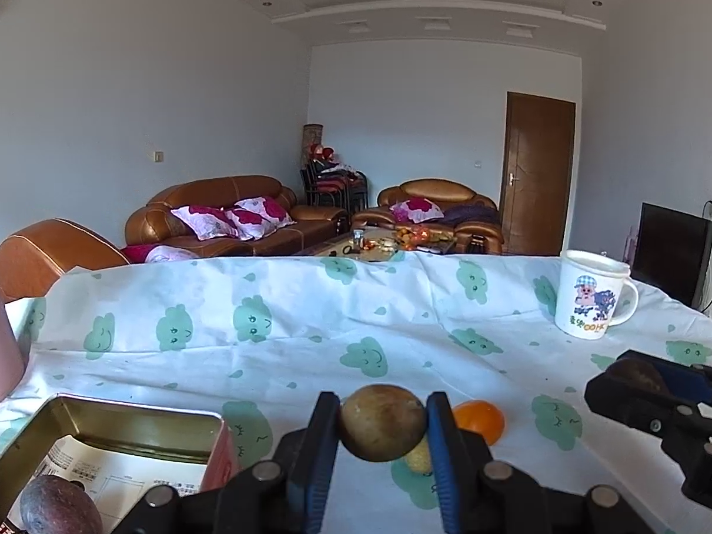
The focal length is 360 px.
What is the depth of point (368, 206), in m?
4.45
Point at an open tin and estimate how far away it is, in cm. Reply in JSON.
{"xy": [134, 431], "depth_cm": 18.9}
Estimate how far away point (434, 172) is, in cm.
420.0
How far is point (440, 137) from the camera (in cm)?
403.8
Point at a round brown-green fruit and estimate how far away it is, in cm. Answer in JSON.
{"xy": [383, 420], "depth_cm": 10.4}
